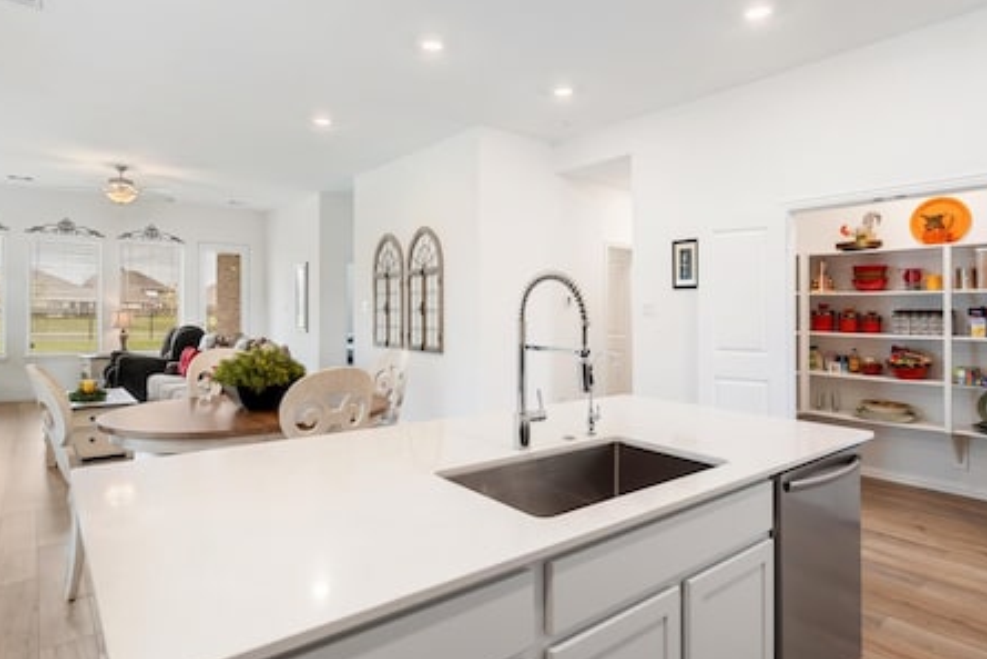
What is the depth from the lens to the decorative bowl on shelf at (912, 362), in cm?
442.6
